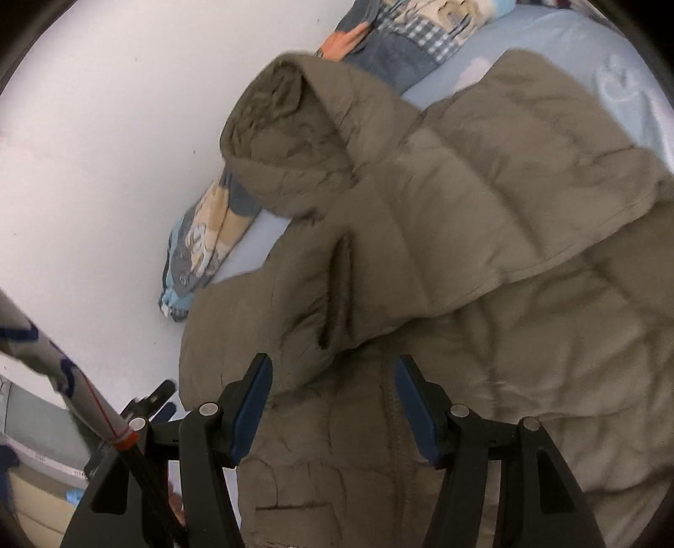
What is the Euclidean distance between point column 144, row 211 and the hood seen at column 287, row 127?
104.3 cm
jacket visible? Reply YES or NO.
YES
